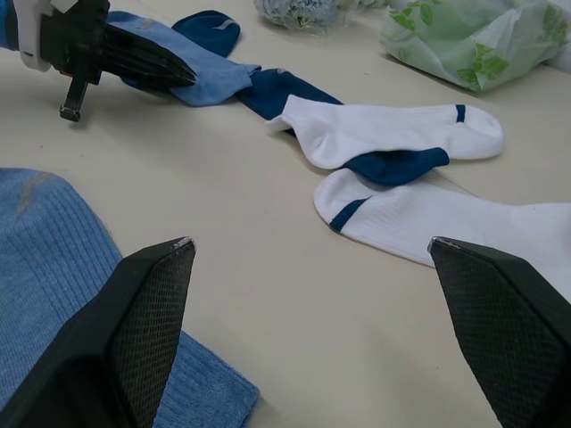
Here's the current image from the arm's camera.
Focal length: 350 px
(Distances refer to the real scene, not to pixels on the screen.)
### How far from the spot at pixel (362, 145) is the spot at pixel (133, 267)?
I get 22.8 cm.

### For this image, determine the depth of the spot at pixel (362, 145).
Approximately 27.3 cm.

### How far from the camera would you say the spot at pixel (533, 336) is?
Close to 6.1 cm.

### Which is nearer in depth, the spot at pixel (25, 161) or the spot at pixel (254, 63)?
I'd say the spot at pixel (25, 161).

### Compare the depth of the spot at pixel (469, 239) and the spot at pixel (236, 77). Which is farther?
That would be the spot at pixel (236, 77).

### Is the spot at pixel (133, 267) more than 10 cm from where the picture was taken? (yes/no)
No

